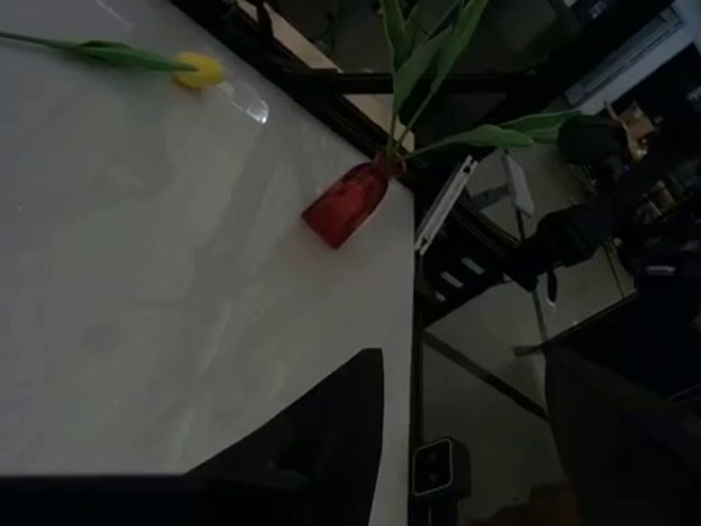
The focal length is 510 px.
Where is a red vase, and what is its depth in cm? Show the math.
Position in the image: (341, 209)
Endpoints: (318, 233), (387, 164)
Apparent span = sqrt((387 - 318)**2 + (233 - 164)**2) = 98 px
Physical span ~ 10.1 cm
Depth = focal length * physical span / apparent span = 510 * 10.1 / 98 = 52.6 cm
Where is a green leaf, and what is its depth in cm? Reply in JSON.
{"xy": [412, 71], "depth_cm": 47.4}
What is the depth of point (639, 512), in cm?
6.9
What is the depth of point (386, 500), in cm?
40.9
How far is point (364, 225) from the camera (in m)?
0.599
